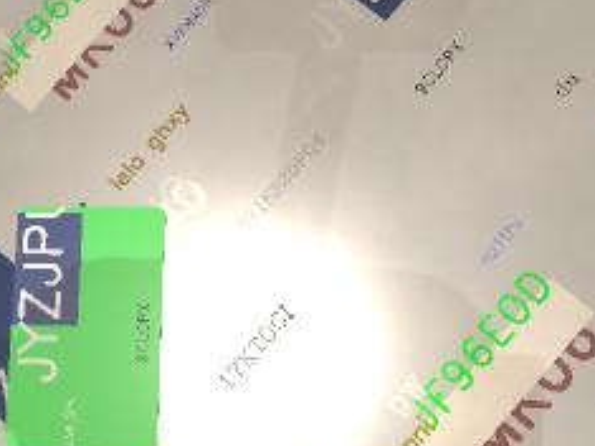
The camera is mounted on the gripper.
Please report the distance between the lens and the spot at (34, 361).
A) 41.9 cm
B) 123.6 cm
C) 71.9 cm
D) 24.4 cm
D)
Along the viewing direction, how far away is the card near (87, 330)?
A) 45.8 cm
B) 24.6 cm
C) 85.3 cm
B)
Find the depth of the spot at (201, 285).
A) 12.4 cm
B) 3.1 cm
C) 6.2 cm
D) 25.0 cm
D)
